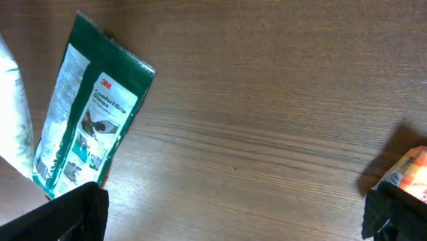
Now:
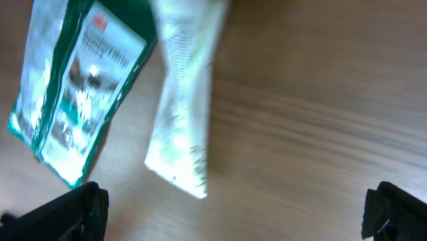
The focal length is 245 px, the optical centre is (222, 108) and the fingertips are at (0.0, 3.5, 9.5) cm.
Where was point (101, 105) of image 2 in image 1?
[105, 146]
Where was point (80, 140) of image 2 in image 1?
[87, 176]
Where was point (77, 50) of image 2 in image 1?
[88, 106]
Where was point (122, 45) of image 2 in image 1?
[121, 100]
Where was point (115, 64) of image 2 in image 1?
[115, 114]
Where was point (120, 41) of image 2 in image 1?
[120, 97]
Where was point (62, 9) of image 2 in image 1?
[80, 77]
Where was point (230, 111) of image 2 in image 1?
[199, 140]
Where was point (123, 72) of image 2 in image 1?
[122, 119]
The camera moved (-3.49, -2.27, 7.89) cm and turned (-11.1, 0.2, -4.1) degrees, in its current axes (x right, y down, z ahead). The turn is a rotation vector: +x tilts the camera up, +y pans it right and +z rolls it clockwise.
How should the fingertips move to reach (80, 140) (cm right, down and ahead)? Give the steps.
Same point in image 1: (87, 176)
Lens distortion: small
With the camera's turn undone = (87, 176) rotated by (11.1, -0.2, 4.1) degrees = (87, 118)
Disparity in y = 118 - 140 = -22 px
Pixels from centre = 118 - 108 = 10 px
Depth = (focal length * move down - pixels from centre * move ahead) / disparity = (245 * (-2.27) - 10 * 7.89) / (-22) = (-556.15 - 78.9) / (-22) = -635.05 / (-22) = 28.9 cm
Right of the camera ≈ -16.9 cm
Down from the camera ≈ 3.8 cm
From the fingertips = (right, down, depth) - fingertips = (-16.9, 3.8, 28.9) - (0.0, 3.5, 9.5) = (-16.9, 0.3, 19.4) cm
Between the fingers? no
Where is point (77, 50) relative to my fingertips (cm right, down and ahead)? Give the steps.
Same point in image 1: (88, 106)
Lens distortion: small, but the point shifts too little to triangulate reliably
Depth ≈ 24.1 cm
Right of the camera = (x - centre x) * depth / focal length = (77 - 222) * 24.1 / 245 = -14.3 cm
Down from the camera = (y - centre y) * depth / focal length = (50 - 108) * 24.1 / 245 = -5.7 cm
From the fingertips = (right, down, depth) - fingertips = (-14.3, -5.7, 24.1) - (0.0, 3.5, 9.5) = (-14.3, -9.2, 14.6) cm
Between the fingers? no
